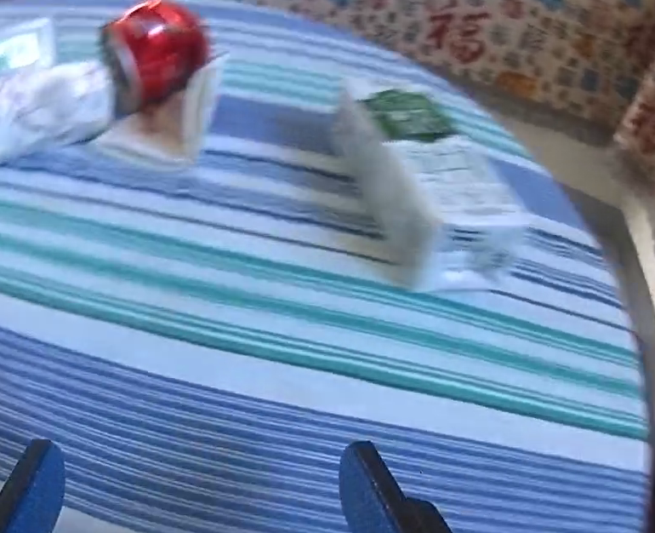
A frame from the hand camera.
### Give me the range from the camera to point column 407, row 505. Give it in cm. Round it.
roughly 9 centimeters

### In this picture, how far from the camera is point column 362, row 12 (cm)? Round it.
roughly 96 centimeters

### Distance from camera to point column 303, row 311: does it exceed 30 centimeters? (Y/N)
N

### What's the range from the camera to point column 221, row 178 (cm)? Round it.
roughly 24 centimeters

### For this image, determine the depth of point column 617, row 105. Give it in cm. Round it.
roughly 95 centimeters

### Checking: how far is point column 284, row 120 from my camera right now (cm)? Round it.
roughly 29 centimeters

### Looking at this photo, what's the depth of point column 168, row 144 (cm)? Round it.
roughly 24 centimeters

